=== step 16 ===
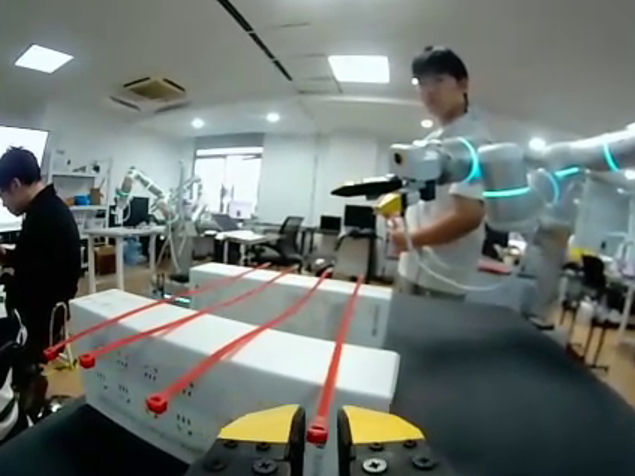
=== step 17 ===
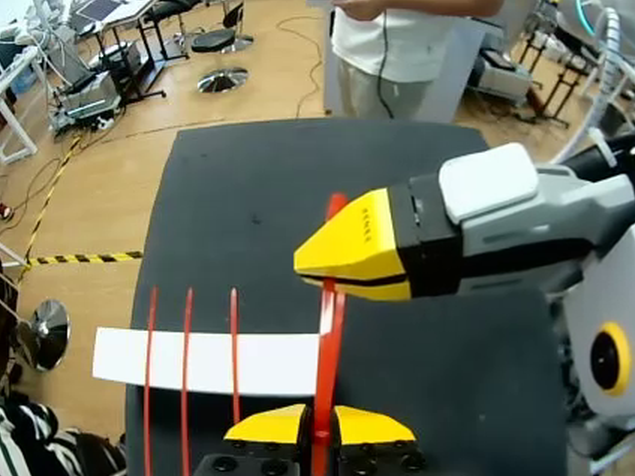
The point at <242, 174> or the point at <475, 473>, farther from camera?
the point at <242, 174>
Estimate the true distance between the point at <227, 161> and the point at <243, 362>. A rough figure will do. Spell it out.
forty-one centimetres
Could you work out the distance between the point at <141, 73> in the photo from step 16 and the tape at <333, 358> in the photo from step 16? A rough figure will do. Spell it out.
four hundred seven centimetres
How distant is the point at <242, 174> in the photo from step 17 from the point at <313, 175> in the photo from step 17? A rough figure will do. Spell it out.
thirteen centimetres
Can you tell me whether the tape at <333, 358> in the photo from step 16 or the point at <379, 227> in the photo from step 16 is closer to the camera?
the tape at <333, 358> in the photo from step 16
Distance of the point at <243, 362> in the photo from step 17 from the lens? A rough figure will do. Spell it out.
thirty centimetres
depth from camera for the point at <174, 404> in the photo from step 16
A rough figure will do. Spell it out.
eighteen centimetres
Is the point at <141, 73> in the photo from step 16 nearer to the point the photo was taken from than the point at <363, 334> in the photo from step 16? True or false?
false
